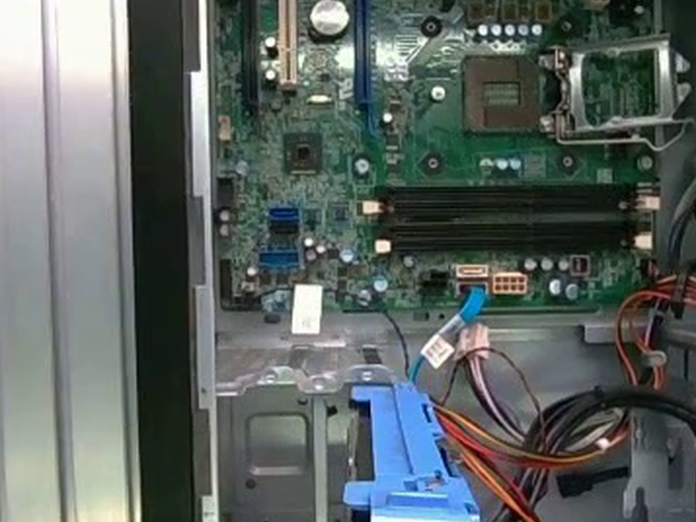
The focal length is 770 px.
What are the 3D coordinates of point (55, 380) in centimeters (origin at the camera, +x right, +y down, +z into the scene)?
(-16.9, 7.0, 44.6)

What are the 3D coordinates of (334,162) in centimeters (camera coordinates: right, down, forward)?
(-0.7, -5.4, 42.7)

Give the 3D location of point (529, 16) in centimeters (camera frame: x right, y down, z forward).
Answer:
(10.0, -13.5, 42.7)

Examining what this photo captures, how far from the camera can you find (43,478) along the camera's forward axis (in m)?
0.445

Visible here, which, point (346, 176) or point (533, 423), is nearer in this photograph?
point (533, 423)

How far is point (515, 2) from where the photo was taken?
0.427 m

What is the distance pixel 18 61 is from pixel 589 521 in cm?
42.4

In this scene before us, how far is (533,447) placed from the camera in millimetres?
390

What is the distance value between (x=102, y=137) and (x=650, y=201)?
1.006 ft

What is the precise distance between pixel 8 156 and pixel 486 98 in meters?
0.273

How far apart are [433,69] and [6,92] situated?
243mm

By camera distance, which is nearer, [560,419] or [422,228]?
[560,419]

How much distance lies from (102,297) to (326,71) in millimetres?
181

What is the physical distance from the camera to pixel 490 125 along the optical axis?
42.6 centimetres

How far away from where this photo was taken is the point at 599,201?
0.424 metres

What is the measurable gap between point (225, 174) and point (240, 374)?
0.143 meters

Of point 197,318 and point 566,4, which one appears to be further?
point 566,4

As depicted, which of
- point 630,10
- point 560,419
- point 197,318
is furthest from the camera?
point 630,10

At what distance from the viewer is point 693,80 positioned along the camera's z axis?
1.316ft

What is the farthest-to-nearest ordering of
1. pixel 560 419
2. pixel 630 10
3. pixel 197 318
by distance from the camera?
1. pixel 630 10
2. pixel 560 419
3. pixel 197 318

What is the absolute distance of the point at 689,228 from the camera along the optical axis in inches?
17.24

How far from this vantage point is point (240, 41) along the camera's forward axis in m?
0.422

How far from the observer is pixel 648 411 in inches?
15.27
